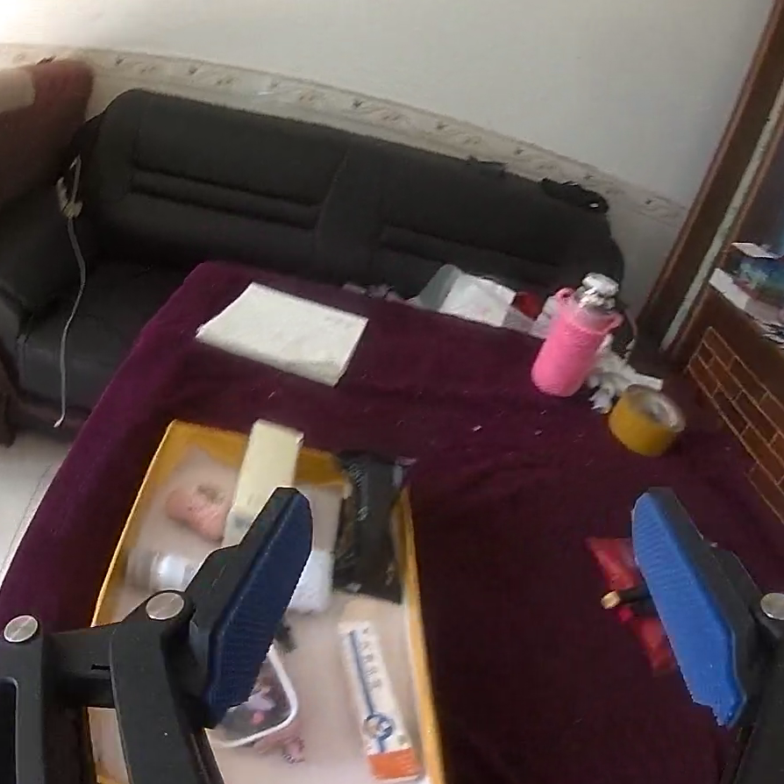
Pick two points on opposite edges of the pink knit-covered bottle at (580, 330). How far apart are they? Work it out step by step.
True size ≈ 18.6 cm
Edge pixels: (560, 395), (598, 274)
Size in pixels = sqrt((598 - 560)^2 + (395 - 274)^2) = 127 px
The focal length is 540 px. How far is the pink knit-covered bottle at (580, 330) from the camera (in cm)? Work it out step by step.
Distance from the camera = focal length * true size / size in pixels = 540 * 18.6 / 127 = 79.1 cm
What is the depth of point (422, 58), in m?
1.556
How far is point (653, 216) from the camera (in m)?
1.990
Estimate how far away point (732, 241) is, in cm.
152.3
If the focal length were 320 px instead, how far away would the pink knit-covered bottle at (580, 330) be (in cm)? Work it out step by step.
Distance from the camera = focal length * true size / size in pixels = 320 * 18.6 / 127 = 46.9 cm
